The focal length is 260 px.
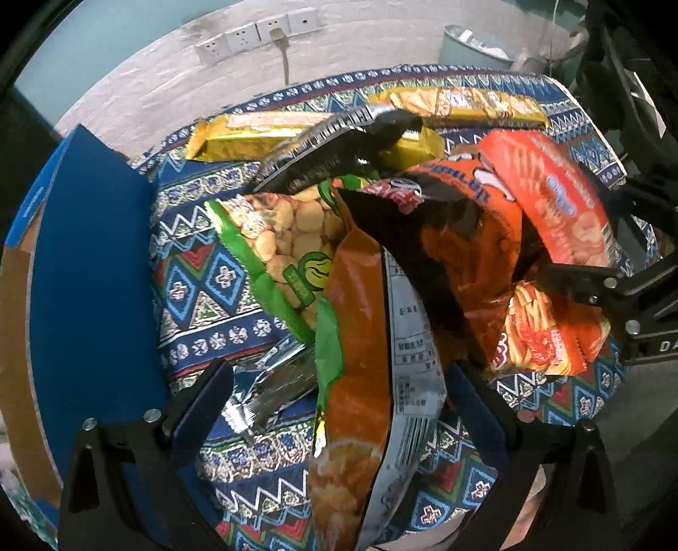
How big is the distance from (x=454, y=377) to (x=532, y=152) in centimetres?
10.9

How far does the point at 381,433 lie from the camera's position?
77 millimetres

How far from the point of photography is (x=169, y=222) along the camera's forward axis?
17.5 centimetres

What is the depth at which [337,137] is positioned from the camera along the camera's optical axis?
12.1 centimetres

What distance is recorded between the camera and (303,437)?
144 millimetres

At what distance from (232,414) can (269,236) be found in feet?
0.34

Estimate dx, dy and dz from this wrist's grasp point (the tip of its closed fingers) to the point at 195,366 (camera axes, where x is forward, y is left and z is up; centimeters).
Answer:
(1.8, 9.4, -1.9)

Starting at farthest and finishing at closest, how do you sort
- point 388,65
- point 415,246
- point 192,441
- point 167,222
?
1. point 388,65
2. point 167,222
3. point 415,246
4. point 192,441

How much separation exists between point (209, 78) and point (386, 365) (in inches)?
33.64

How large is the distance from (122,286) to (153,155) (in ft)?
0.55

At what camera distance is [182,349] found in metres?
0.15

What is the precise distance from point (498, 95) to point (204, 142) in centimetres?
30.3

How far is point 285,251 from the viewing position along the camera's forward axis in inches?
4.56

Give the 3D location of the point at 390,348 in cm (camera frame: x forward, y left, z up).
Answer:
(8.2, -1.7, -2.1)

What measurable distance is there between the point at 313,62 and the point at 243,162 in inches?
26.56

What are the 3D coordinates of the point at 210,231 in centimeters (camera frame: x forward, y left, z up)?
(17.9, 9.7, 4.0)

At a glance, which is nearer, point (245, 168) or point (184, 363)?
point (184, 363)

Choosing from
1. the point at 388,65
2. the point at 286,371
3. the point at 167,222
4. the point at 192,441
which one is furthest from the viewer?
the point at 388,65

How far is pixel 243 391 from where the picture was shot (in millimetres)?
133

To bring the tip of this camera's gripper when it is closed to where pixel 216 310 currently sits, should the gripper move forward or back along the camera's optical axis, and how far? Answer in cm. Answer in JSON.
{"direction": "forward", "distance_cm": 3.3}

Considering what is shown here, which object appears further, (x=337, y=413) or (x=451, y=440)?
(x=451, y=440)

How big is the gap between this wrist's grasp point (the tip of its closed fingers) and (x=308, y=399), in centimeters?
4.6

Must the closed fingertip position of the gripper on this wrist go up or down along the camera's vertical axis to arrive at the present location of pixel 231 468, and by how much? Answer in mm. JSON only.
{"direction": "down", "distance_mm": 87}

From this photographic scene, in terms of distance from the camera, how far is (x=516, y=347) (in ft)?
0.38

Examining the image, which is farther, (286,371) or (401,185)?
(286,371)

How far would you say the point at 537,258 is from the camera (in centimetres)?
13.2

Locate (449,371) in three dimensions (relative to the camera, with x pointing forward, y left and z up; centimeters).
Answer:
(9.8, -4.8, -3.6)
